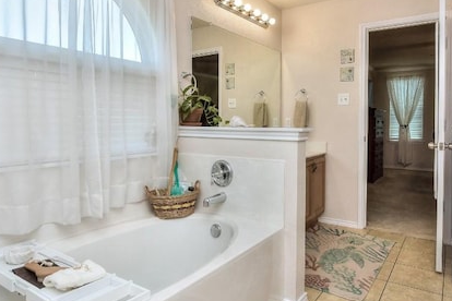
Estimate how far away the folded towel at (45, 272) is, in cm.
114.6
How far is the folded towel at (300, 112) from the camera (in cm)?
339.8
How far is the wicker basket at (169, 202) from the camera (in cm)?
194.2
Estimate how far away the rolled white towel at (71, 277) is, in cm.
105.6
